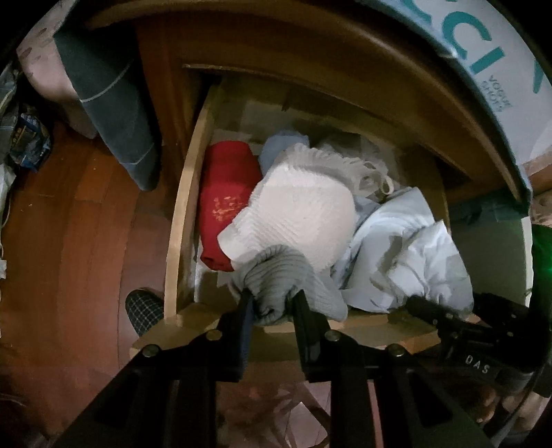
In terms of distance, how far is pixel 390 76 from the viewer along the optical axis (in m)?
0.10

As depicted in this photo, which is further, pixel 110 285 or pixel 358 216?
pixel 110 285

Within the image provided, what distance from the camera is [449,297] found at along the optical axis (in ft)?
0.43

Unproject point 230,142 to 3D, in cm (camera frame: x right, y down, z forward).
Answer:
(-4.4, -9.7, 19.9)

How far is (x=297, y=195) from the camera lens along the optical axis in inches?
6.13

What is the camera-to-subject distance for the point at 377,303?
0.620 ft

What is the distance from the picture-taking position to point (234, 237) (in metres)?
0.15

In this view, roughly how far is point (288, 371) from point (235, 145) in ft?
0.66

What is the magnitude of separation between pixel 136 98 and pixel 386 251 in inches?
11.10

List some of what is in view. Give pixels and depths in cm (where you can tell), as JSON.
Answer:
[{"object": "red folded garment", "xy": [228, 193], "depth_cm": 18.9}, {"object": "wooden floor", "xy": [79, 224]}, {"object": "grey ribbed garment", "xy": [276, 272], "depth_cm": 12.3}, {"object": "open wooden drawer", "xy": [173, 241], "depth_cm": 15.2}, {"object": "white padded bra", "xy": [304, 214], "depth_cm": 15.9}, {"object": "dark blue cloth", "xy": [110, 103]}]

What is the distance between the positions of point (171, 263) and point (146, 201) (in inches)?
16.03

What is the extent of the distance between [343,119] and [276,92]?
0.376ft

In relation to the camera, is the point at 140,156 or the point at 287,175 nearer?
the point at 287,175

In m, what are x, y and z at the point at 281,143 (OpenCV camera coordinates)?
(0.009, -0.104, 0.219)

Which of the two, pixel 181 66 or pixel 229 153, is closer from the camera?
pixel 181 66

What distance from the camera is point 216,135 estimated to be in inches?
9.58

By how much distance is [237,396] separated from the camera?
433 mm

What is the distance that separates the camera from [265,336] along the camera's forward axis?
0.14 m
